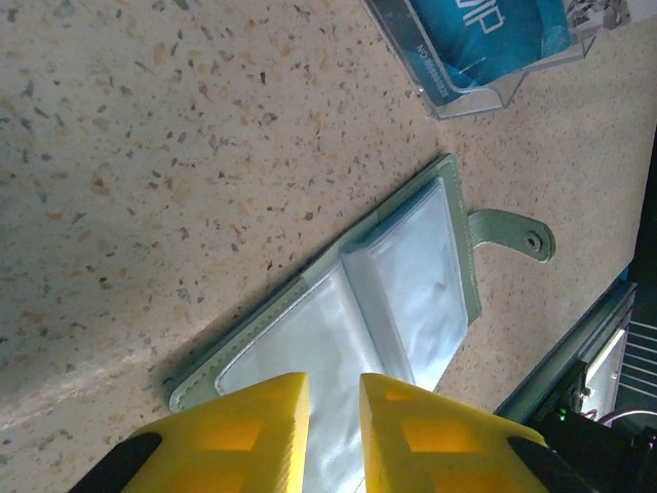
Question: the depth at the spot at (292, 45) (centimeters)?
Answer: 12.7

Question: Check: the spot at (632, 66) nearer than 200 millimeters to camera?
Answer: No

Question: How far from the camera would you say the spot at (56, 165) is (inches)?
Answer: 3.6

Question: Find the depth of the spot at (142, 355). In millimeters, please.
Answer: 113

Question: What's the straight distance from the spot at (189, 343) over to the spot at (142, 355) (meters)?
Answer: 0.014

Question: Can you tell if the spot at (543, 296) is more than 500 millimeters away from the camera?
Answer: No

